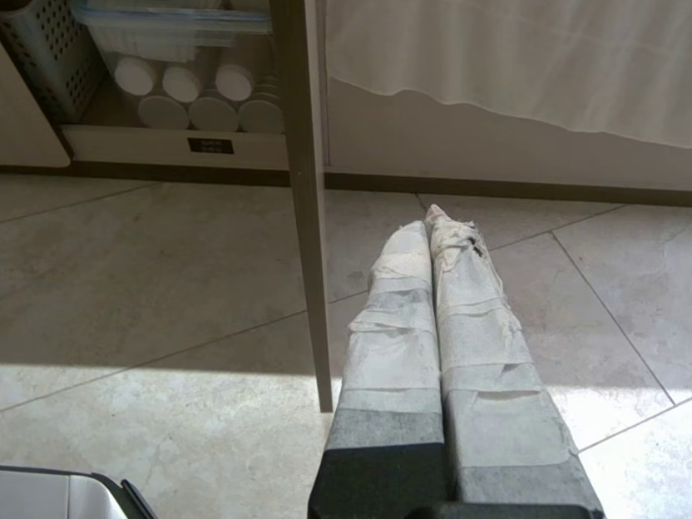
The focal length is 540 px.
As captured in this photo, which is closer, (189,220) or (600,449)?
(600,449)

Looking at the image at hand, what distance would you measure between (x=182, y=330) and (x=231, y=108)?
36.6cm

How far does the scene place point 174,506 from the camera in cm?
68.0

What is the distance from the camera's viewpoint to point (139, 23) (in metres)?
0.76

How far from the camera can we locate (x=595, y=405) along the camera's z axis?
0.75 metres

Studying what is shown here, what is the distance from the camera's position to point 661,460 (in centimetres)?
70.8

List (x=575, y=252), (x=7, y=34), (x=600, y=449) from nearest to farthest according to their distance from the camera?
(x=600, y=449), (x=7, y=34), (x=575, y=252)

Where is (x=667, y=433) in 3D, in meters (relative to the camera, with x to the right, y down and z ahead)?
(0.462, 0.251, 0.730)

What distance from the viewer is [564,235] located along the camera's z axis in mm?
930

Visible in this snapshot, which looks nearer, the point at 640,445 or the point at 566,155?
the point at 640,445

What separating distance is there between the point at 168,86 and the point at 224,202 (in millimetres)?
211

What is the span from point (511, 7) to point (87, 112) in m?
0.73

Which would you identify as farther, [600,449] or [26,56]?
[26,56]

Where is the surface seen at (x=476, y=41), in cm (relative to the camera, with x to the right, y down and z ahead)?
(17.4, -29.0, 70.1)

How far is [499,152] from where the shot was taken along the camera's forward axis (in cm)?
87.5

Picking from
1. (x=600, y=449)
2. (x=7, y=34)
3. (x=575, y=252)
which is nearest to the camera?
(x=600, y=449)

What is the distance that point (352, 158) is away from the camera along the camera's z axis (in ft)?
2.96

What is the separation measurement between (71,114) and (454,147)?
65.0cm

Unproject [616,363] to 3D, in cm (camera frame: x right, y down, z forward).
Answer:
(41.7, 16.1, 79.0)

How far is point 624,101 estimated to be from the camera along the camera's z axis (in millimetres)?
745

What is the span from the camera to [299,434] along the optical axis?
73.1 cm

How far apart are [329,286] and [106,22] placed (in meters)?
0.49

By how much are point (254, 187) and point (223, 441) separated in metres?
0.46
